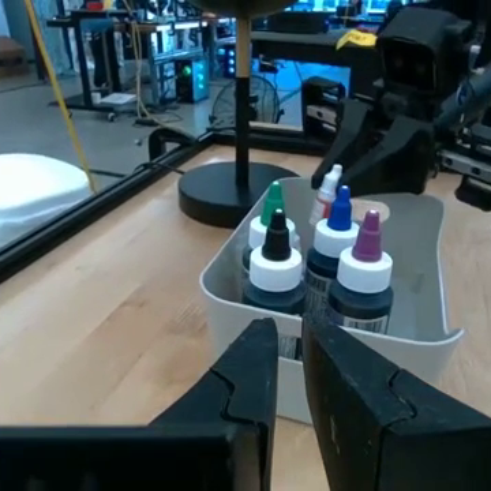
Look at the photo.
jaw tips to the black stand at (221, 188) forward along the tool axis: 407 mm
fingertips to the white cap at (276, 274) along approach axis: 113 mm
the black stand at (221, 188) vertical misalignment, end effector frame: Down: 52 mm
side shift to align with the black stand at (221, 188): Left: 38 mm
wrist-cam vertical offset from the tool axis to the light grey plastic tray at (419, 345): Down: 56 mm
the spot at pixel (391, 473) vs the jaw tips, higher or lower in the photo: Lower
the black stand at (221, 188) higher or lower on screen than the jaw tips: Higher
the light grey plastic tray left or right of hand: Right
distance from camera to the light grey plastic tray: 205 mm
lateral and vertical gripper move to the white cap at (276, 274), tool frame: Right: 6 mm, then down: 34 mm
